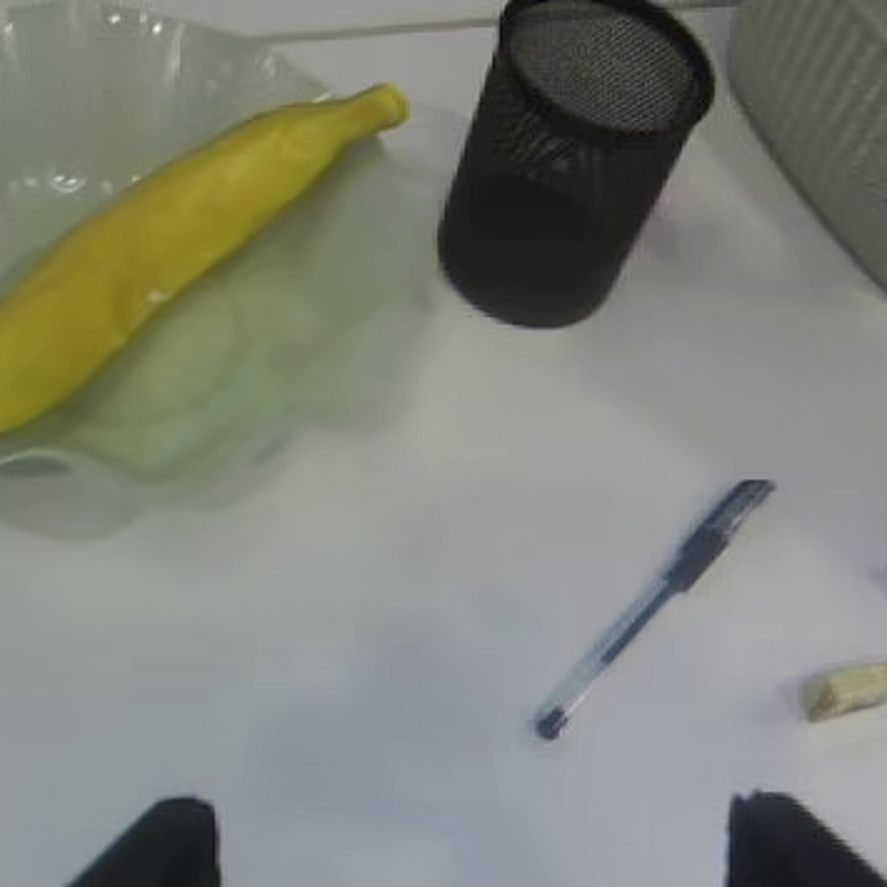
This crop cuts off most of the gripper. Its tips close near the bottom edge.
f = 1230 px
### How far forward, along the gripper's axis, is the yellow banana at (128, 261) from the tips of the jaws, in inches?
roughly 13.0 in

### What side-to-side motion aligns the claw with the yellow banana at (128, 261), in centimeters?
left 11.6 cm

